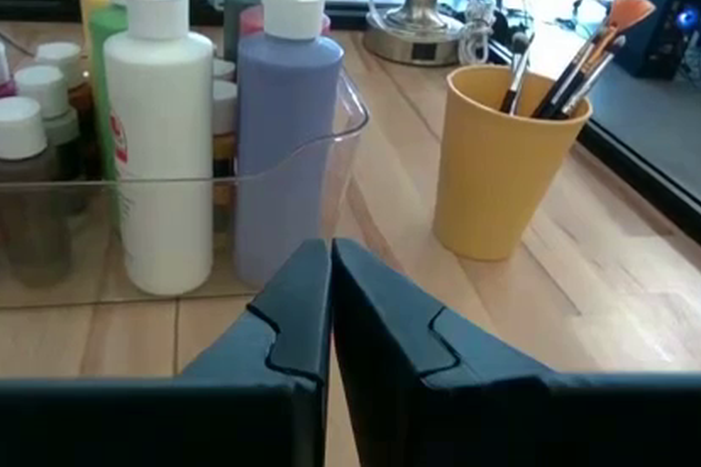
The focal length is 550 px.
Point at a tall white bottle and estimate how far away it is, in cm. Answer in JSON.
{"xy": [158, 56], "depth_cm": 22.9}
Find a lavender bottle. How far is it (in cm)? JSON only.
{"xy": [288, 58], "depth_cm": 24.2}
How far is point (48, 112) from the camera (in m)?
0.29
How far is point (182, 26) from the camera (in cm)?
23.4
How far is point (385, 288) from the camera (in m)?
0.08
